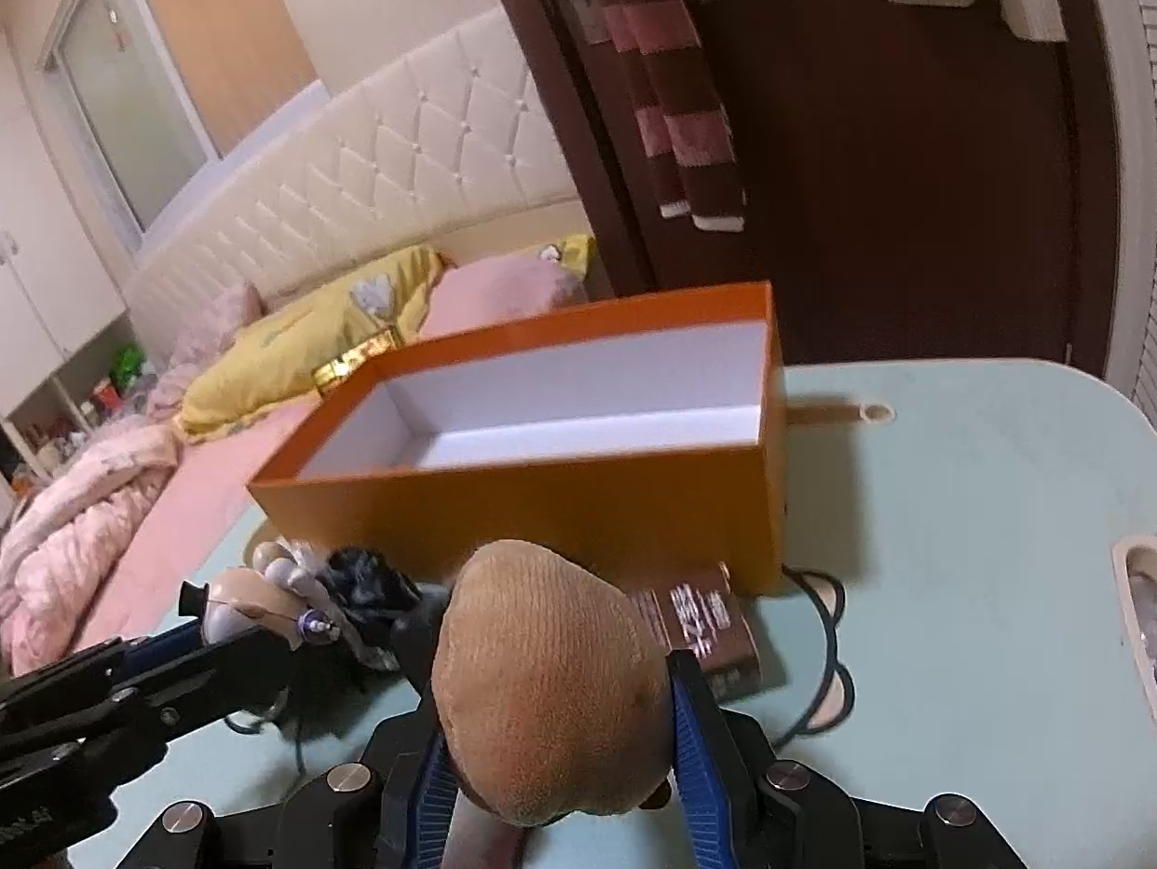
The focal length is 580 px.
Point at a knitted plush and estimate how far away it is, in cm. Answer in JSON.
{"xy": [556, 686], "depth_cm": 8.6}
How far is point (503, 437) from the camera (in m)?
0.334
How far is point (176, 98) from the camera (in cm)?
88.8
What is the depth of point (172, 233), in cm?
119.6
